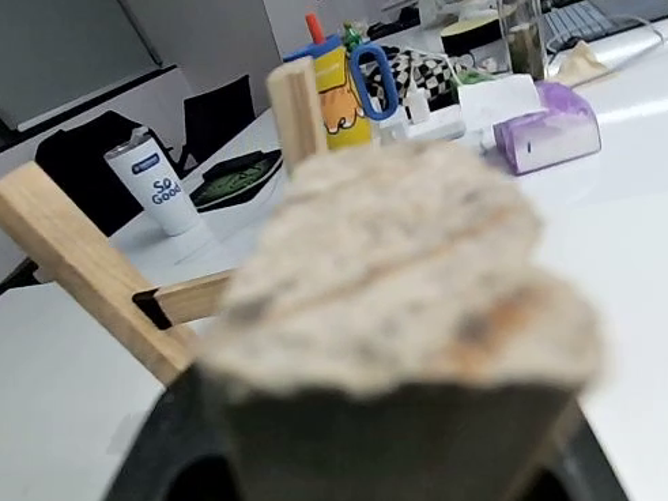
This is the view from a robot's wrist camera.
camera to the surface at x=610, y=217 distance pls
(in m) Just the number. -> 0.369
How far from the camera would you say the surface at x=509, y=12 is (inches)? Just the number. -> 25.8
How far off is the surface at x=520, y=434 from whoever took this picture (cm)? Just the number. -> 4.6
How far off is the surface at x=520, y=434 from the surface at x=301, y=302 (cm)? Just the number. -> 3.0
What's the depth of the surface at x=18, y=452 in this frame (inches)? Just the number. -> 14.7
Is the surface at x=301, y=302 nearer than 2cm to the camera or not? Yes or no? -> No
